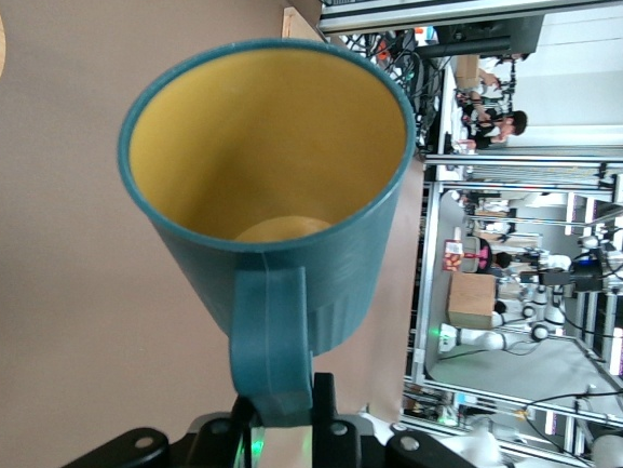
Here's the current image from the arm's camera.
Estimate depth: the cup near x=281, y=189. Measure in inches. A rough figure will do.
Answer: 7 in.
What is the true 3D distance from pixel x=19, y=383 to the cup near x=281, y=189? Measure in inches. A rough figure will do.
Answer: 12 in.
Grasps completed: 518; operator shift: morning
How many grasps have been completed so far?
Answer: 518 grasps
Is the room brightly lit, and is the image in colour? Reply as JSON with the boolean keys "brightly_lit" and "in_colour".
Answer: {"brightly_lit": true, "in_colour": true}
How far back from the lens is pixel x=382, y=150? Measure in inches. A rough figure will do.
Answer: 5 in.
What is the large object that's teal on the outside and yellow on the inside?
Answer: A mug
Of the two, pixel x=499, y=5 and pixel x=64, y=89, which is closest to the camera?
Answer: Pixel x=64, y=89.
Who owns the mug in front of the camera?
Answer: The photo can't show who owns the mug.
